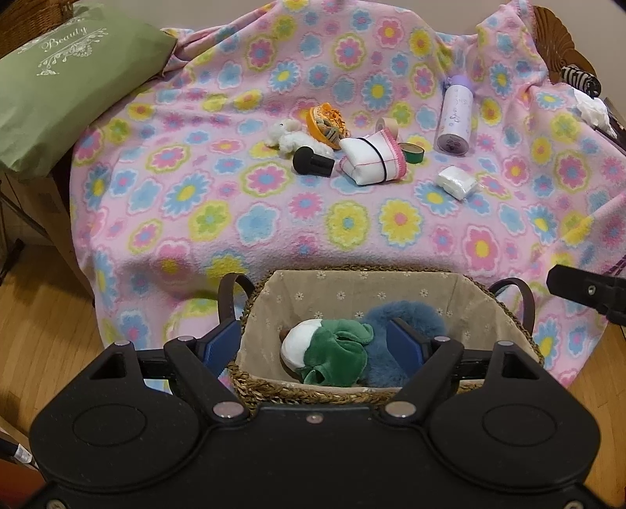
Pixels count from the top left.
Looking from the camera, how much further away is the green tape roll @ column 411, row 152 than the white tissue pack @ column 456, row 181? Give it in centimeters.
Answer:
6.6 centimetres
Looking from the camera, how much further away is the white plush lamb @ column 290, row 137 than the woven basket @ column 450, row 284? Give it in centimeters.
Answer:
9.6 centimetres
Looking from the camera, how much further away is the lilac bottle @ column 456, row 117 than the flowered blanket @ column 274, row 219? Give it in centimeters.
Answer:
13.0 centimetres
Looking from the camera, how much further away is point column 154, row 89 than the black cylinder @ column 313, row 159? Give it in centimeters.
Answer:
8.1 centimetres
